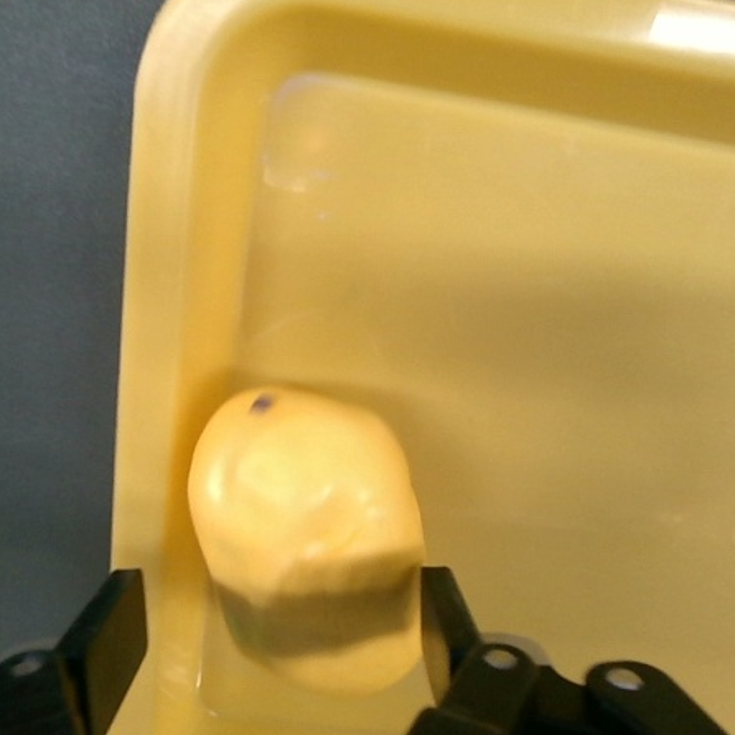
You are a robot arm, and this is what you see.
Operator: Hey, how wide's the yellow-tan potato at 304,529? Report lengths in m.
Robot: 0.057m.
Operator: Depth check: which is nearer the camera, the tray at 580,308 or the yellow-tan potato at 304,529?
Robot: The yellow-tan potato.
